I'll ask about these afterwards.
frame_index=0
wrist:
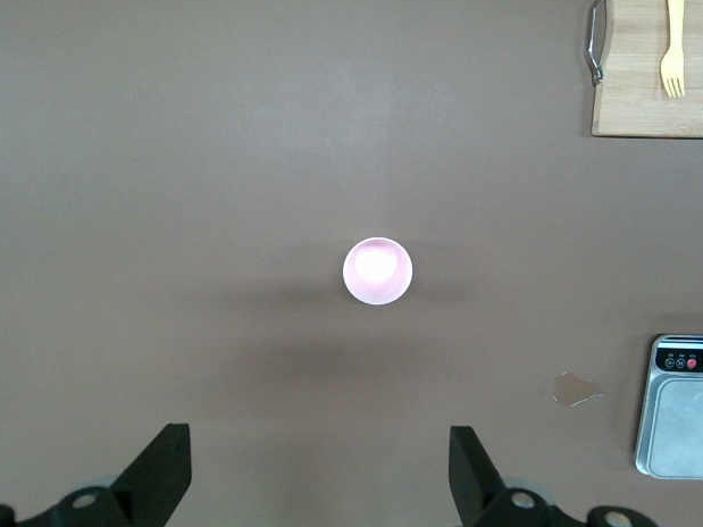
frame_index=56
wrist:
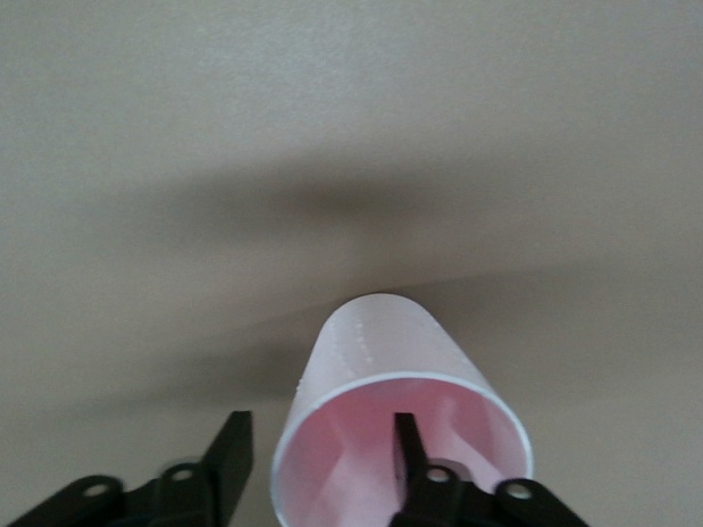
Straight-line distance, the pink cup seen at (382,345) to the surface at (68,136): fourteen centimetres.
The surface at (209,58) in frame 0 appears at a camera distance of fifty-three centimetres.
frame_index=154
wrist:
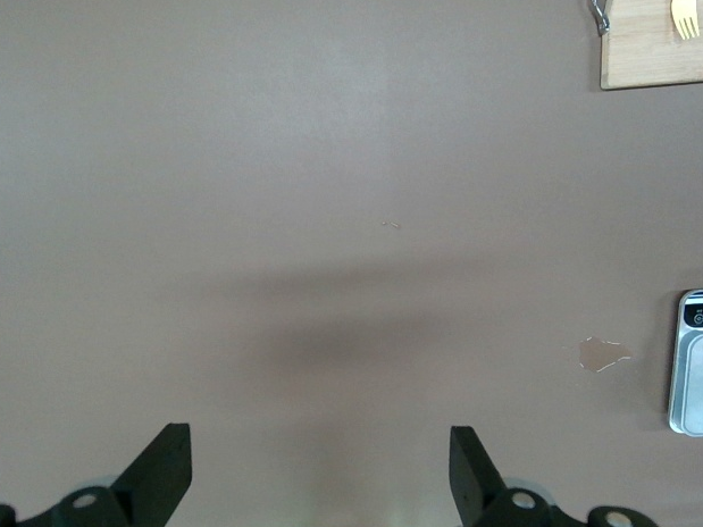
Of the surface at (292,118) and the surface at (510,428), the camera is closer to the surface at (292,118).
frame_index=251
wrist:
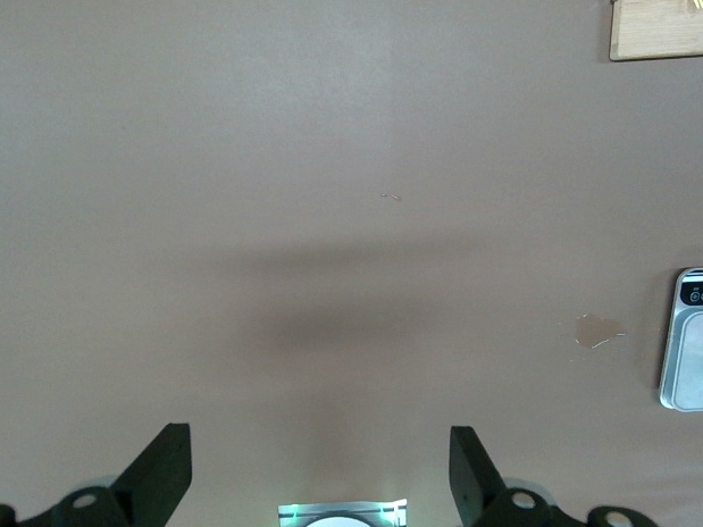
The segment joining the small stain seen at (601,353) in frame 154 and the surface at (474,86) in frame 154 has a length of thirty-nine centimetres.
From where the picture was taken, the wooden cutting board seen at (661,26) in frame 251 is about fifty centimetres away.
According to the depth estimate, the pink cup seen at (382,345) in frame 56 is fourteen centimetres from the camera.
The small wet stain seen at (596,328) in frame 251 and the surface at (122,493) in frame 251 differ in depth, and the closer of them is the surface at (122,493) in frame 251.
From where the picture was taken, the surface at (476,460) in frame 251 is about twelve centimetres away.
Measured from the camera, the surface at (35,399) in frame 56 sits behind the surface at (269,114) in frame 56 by three centimetres.
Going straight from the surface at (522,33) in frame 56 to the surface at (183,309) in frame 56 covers eighteen centimetres.
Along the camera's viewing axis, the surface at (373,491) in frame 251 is sixty-five centimetres out.
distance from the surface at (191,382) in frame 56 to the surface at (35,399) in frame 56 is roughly seven centimetres
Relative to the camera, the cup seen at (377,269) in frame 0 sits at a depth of fifty-six centimetres.
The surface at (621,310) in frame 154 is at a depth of fifty-eight centimetres.
